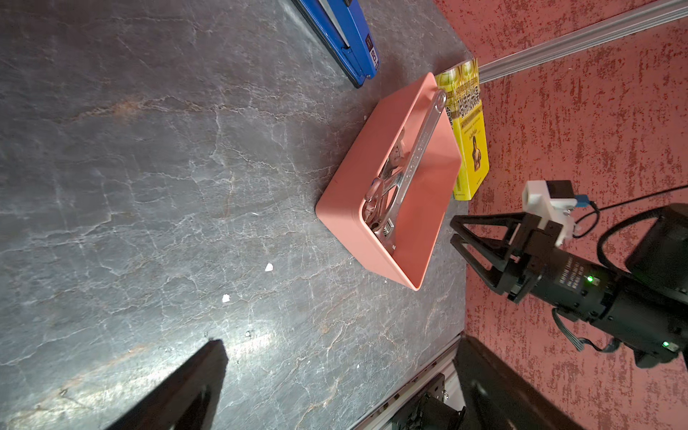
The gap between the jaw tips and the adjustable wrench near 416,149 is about 26.2 centimeters.
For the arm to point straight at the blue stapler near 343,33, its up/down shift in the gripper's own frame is 13.9 centimeters up.
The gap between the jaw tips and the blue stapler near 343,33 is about 32.7 centimeters.
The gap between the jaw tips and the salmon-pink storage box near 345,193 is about 18.7 centimeters.
